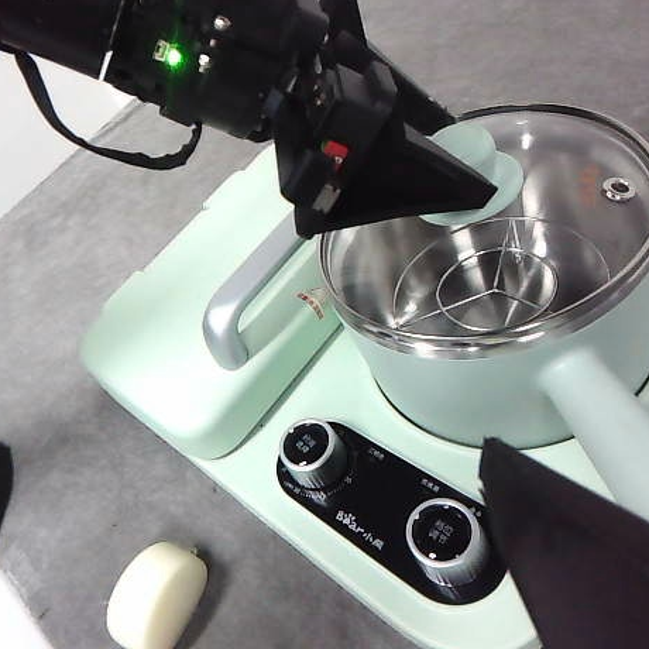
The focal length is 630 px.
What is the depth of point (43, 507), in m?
0.50
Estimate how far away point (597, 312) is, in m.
0.25
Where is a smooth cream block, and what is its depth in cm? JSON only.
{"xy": [157, 593], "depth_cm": 36.7}
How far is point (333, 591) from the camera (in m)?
0.36
